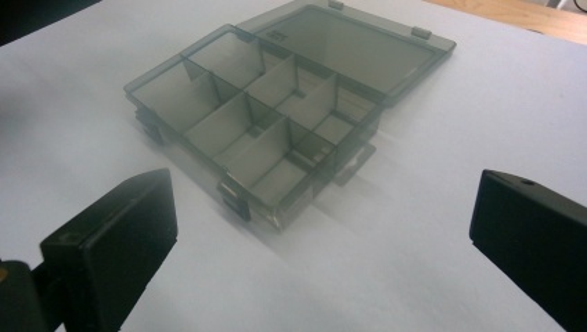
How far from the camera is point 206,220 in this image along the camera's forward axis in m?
0.232

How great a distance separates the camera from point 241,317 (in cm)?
19.0

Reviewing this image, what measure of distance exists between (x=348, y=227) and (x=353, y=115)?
0.357 feet

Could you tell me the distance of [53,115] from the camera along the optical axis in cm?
32.5

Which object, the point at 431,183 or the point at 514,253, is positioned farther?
the point at 431,183

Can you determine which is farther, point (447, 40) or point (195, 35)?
point (195, 35)

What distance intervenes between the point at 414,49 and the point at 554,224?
12.07 inches

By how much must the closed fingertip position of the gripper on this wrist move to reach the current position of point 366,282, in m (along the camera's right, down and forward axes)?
(0.039, 0.070, 0.082)

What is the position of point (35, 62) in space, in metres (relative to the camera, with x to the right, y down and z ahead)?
(-0.334, -0.133, 0.387)

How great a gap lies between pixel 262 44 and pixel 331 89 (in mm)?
96

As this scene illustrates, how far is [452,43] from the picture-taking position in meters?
0.324

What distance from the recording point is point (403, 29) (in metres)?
0.348

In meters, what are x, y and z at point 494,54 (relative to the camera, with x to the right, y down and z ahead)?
(0.210, -0.115, 0.310)

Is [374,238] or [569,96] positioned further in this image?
[569,96]

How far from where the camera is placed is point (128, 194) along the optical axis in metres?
0.074

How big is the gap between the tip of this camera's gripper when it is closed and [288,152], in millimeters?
147

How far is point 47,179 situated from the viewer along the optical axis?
0.898 feet

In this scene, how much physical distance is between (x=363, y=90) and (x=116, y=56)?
1.054 feet

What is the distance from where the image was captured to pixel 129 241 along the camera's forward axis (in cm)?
6.7

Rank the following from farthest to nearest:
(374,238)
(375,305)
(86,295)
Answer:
(374,238) → (375,305) → (86,295)

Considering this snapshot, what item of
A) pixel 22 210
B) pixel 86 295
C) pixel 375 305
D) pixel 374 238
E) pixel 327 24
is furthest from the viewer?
pixel 327 24

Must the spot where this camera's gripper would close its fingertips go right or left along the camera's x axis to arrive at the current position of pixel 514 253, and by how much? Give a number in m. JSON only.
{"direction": "right", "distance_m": 0.047}

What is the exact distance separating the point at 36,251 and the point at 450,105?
1.207ft

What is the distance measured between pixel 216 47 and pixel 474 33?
0.285 m

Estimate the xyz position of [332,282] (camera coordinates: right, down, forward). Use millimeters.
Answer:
(26, 77, 197)

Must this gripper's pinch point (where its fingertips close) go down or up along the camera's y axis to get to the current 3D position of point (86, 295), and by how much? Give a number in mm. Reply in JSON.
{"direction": "down", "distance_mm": 18}

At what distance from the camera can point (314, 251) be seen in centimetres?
21.0
